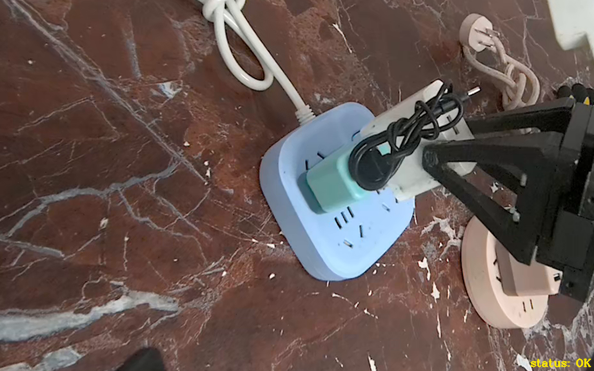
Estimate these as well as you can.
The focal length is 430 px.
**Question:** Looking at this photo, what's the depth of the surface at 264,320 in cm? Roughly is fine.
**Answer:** I'd estimate 28 cm.

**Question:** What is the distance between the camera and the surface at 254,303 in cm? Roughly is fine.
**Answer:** Its depth is about 28 cm.

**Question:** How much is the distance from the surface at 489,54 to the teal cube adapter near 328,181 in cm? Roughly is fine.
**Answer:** I get 35 cm.

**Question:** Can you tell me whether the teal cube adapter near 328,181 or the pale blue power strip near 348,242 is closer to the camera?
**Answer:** Looks like the teal cube adapter.

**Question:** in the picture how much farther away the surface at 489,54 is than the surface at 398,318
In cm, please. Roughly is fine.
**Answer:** The surface at 489,54 sits 15 cm further back.

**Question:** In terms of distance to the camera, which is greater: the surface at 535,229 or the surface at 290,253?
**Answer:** The surface at 290,253, by depth.

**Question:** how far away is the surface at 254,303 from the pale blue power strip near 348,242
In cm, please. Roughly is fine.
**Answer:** Best guess: 7 cm.

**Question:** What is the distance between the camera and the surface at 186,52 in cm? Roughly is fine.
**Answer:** Roughly 28 cm from the viewpoint.

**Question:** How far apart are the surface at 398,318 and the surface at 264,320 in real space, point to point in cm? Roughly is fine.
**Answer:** 11 cm or so.

